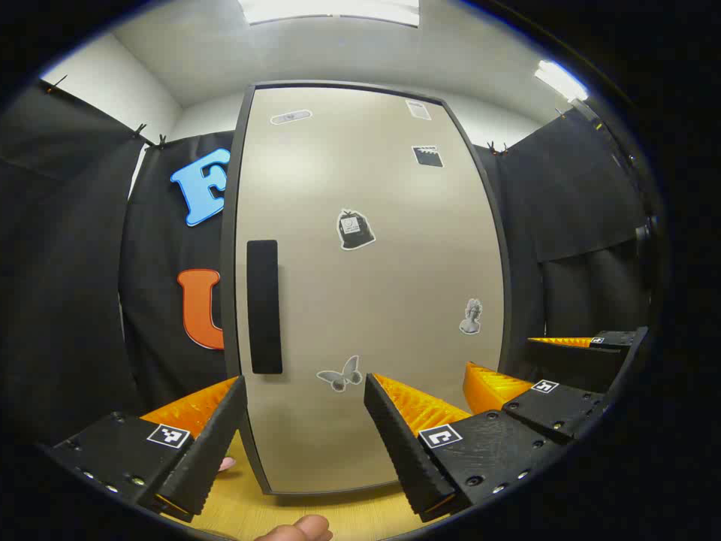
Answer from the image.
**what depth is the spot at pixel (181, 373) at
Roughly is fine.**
It's roughly 21 in from the lens.

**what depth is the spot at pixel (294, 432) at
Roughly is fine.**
It's roughly 9 in from the lens.

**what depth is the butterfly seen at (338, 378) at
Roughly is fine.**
It's roughly 10 in from the lens.

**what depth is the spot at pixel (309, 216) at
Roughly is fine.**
It's roughly 10 in from the lens.

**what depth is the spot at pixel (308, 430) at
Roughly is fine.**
It's roughly 9 in from the lens.

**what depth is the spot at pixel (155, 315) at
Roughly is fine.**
It's roughly 21 in from the lens.

